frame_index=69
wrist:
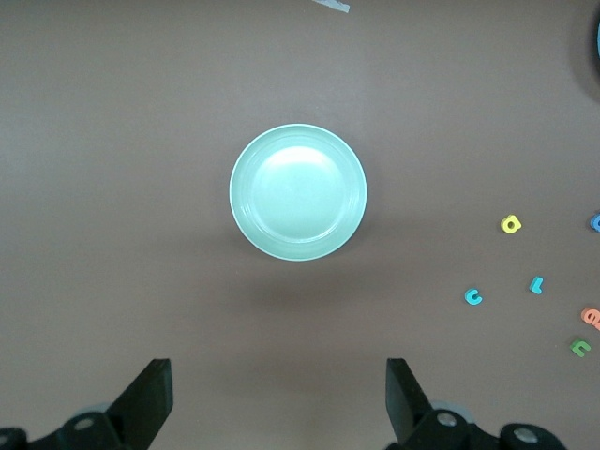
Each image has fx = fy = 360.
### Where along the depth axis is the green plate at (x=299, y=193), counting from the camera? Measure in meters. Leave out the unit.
0.541

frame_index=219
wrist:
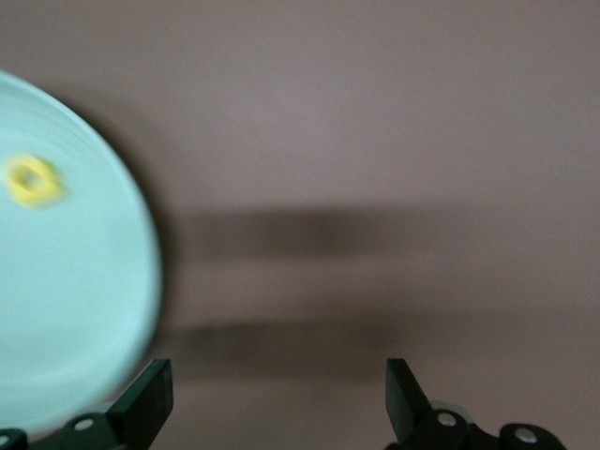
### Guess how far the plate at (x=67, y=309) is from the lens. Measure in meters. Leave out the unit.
0.209

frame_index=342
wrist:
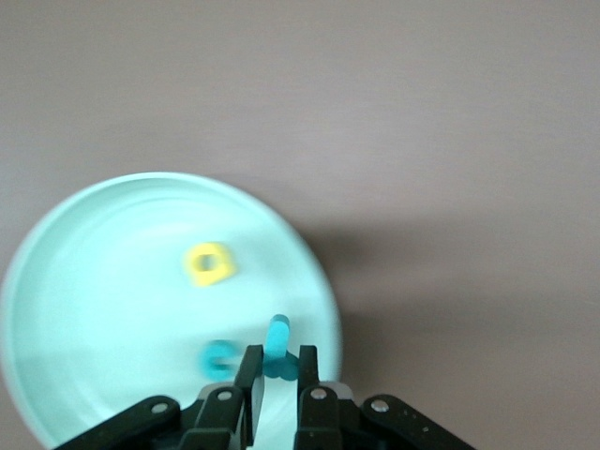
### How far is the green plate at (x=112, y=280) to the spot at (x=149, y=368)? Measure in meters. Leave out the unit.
0.060

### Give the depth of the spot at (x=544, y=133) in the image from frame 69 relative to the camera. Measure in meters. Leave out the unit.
0.529

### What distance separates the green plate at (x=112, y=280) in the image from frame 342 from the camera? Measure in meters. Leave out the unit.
0.224

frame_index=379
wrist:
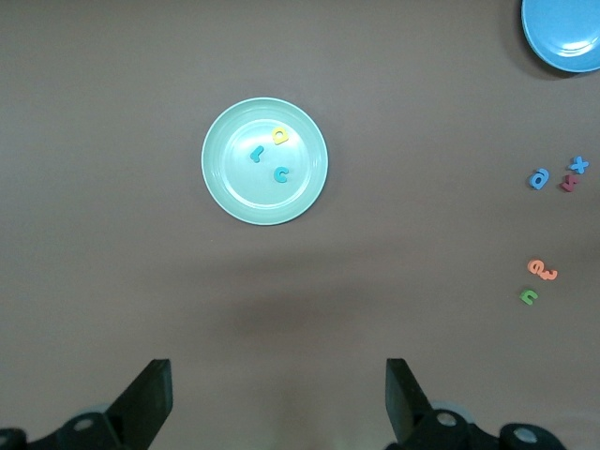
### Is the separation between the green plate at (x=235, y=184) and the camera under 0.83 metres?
Yes.

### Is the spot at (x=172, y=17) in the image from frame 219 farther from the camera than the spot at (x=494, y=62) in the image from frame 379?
No.

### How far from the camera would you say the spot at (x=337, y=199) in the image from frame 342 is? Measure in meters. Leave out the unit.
0.218

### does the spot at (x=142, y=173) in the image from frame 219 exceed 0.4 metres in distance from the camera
No.

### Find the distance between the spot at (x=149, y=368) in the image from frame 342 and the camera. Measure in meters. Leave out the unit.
0.227

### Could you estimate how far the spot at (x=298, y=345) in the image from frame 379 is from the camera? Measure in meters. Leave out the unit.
0.646

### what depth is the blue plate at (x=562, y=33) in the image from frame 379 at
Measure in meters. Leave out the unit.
0.578

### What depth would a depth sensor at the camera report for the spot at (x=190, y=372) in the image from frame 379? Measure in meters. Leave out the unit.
0.645

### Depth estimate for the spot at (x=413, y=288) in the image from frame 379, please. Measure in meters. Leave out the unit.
0.639

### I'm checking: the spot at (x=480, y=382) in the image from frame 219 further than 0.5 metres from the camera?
No.

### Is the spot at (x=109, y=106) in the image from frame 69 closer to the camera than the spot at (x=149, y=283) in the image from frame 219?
No.

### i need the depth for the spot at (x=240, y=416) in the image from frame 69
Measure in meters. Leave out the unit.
0.618

